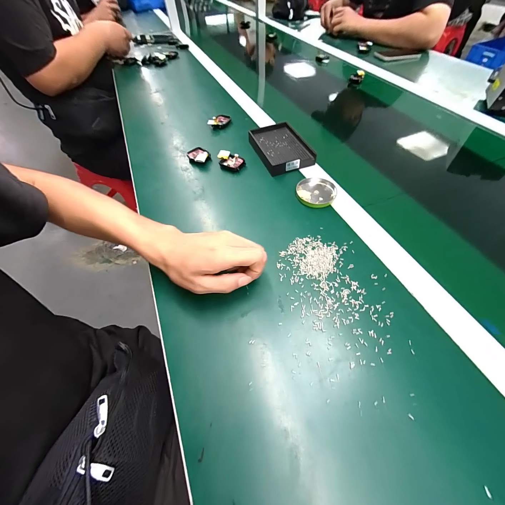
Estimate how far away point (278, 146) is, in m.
0.455
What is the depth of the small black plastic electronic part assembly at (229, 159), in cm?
45.1
